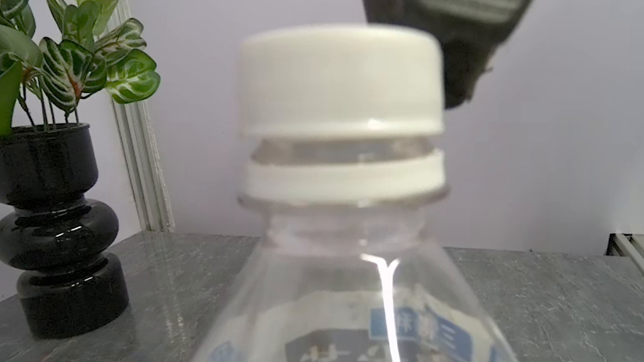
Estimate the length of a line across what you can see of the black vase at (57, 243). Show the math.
Physical size ≈ 17.8 cm
Edges: (32, 129), (77, 333)
Apparent size = √((77 - 32)² + (333 - 129)²) = 209 px
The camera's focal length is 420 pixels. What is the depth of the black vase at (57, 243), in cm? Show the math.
Distance from the camera = focal length · physical size / apparent size = 420 · 17.8 / 209 = 35.8 cm
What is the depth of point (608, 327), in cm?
37.5
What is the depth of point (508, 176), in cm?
58.0
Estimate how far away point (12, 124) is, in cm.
36.1
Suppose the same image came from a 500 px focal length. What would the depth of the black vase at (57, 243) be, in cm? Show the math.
Distance from the camera = focal length · physical size / apparent size = 500 · 17.8 / 209 = 42.6 cm
